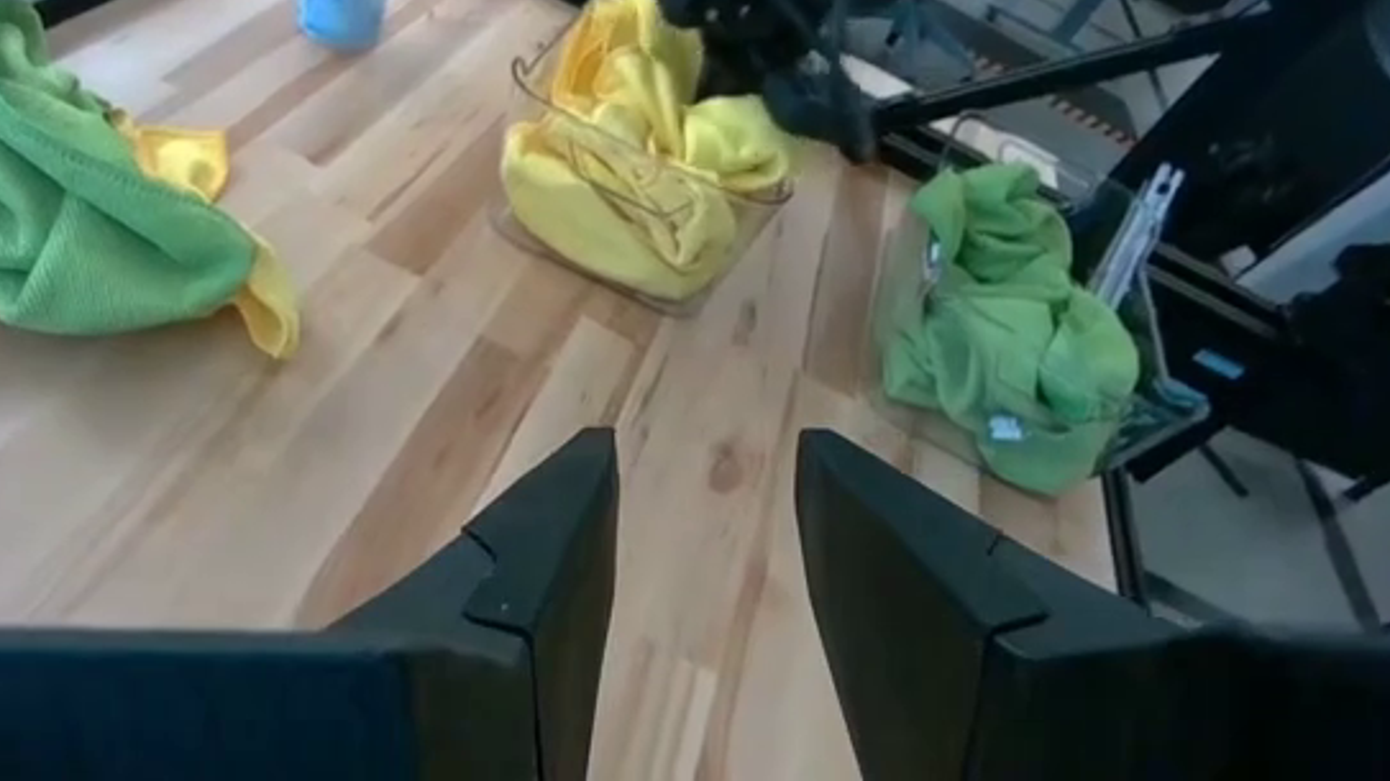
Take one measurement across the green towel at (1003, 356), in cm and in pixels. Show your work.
True size: about 20.0 cm
Opposite edges: (913, 200), (1076, 481)
Apparent size = sqrt((1076 - 913)^2 + (481 - 200)^2) = 325 px
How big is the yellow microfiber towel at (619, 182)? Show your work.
True size: about 14.0 cm
Opposite edges: (564, 258), (700, 75)
Apparent size = sqrt((700 - 564)^2 + (258 - 75)^2) = 228 px
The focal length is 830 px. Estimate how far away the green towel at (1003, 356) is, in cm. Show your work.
Depth = focal length * true size / apparent size = 830 * 20.0 / 325 = 51.1 cm
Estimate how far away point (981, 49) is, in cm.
340.5
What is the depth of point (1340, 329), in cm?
74.5
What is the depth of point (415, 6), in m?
0.651
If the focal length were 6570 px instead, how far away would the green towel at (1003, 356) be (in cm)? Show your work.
Depth = focal length * true size / apparent size = 6570 * 20.0 / 325 = 404.3 cm
